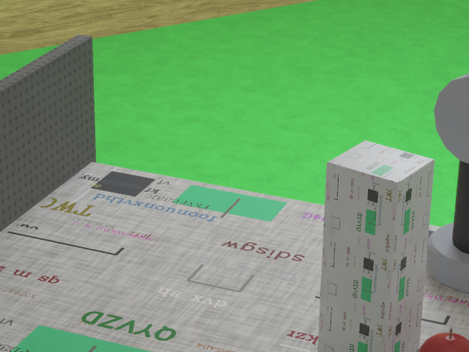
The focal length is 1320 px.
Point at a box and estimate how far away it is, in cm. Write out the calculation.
Position in the image: (374, 249)
Edge pixels: (322, 245), (426, 250)
Apparent size = sqrt((426 - 322)**2 + (250 - 245)**2) = 104 px
True size ~ 10.2 cm
Distance from the camera = focal length * true size / apparent size = 1320 * 10.2 / 104 = 129.5 cm
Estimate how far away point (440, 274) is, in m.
1.459
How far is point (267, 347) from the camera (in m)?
1.336
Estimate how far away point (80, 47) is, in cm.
167.5
